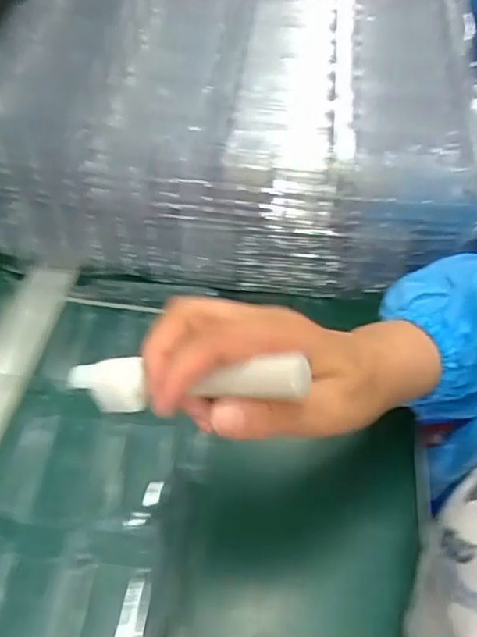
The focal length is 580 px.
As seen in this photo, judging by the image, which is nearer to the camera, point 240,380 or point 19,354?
point 240,380

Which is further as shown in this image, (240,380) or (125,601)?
(125,601)

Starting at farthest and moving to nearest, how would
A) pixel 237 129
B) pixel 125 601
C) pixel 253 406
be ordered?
1. pixel 237 129
2. pixel 125 601
3. pixel 253 406

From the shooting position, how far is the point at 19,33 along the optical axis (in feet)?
1.64

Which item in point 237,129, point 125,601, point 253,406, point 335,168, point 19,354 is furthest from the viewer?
point 19,354

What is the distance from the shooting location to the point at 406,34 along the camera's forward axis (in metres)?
0.54

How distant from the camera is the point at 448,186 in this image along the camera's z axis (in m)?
0.41

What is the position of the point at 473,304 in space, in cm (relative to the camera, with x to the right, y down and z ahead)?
(14.2, -0.9, 35.1)

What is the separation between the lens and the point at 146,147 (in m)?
0.44

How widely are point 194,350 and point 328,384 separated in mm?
67

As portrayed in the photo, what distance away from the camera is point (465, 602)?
250mm

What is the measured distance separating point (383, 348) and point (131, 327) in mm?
245

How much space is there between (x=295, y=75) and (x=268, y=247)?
15.6 cm

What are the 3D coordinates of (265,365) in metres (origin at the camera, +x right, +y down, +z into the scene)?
(0.013, 0.022, 0.270)

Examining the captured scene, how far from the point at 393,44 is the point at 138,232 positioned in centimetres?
29.1

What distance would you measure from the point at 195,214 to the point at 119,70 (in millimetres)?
159

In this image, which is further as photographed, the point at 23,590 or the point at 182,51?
the point at 182,51

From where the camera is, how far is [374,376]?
300 mm

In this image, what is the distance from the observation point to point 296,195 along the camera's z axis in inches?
16.43

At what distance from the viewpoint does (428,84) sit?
1.622 feet

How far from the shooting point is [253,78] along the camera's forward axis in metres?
0.49

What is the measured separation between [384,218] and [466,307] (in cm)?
10.6

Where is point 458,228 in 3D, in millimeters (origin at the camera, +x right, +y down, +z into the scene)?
(164, -67, 430)
